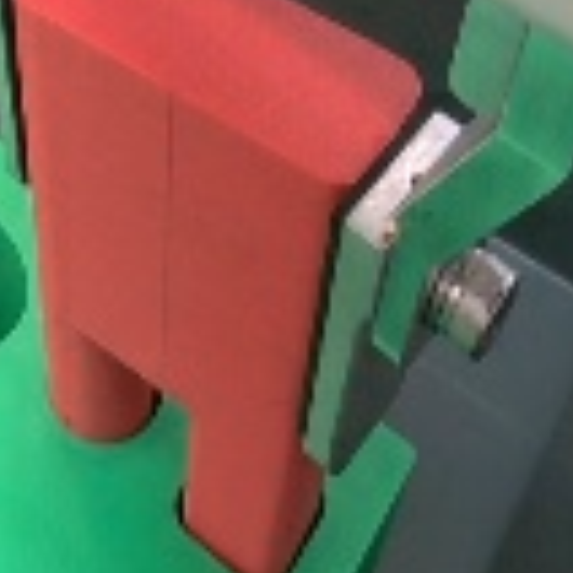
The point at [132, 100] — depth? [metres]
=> 0.120 metres, roughly.
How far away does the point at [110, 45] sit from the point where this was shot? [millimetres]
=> Around 119 millimetres.
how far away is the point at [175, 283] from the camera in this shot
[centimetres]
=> Roughly 13.2 centimetres from the viewpoint.
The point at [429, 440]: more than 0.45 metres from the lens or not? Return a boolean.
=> False
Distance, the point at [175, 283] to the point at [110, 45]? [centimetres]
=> Close to 2.9 centimetres.
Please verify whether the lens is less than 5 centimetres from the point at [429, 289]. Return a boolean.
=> False
